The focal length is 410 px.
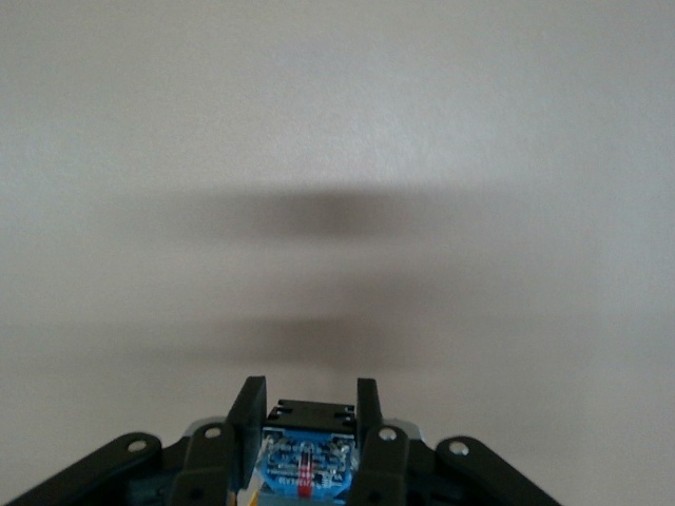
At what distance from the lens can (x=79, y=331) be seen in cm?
26.3

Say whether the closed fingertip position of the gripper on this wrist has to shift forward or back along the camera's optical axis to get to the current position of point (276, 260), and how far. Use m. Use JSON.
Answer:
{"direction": "forward", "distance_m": 0.085}

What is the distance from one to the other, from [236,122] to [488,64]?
0.145m

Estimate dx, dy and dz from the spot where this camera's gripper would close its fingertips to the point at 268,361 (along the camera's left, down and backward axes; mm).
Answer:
(35, 8, -97)

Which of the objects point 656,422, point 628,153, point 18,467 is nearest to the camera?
point 628,153

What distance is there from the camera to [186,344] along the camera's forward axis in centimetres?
26.1

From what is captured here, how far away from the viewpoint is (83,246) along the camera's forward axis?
253 mm

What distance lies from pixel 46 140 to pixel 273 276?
0.518ft

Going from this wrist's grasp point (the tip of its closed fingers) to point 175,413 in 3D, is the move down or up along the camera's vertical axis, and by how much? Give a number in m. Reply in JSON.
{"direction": "down", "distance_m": 0.047}

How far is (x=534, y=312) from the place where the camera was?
24.7 centimetres

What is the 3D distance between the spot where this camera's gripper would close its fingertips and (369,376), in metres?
0.101

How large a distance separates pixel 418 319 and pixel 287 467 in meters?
0.134

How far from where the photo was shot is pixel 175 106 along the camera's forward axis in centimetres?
23.5

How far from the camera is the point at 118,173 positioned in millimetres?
244

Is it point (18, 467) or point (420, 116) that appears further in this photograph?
point (18, 467)

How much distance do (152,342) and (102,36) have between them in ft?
0.604

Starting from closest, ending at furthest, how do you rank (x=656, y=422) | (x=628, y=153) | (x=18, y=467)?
(x=628, y=153), (x=656, y=422), (x=18, y=467)

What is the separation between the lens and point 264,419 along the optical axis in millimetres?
153

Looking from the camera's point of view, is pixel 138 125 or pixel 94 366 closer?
pixel 138 125

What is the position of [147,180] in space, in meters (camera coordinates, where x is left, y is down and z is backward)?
(0.116, -0.044, -0.244)

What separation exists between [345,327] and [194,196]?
12.1 centimetres

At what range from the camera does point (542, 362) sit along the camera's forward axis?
25.3cm

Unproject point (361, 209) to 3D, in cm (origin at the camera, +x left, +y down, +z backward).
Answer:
(-1.2, -2.7, -24.1)

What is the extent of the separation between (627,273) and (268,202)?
0.713 ft

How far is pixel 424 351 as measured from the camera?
0.255m

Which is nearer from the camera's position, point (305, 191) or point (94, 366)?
point (305, 191)

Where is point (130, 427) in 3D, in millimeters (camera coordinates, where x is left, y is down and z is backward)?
(142, 117, -274)
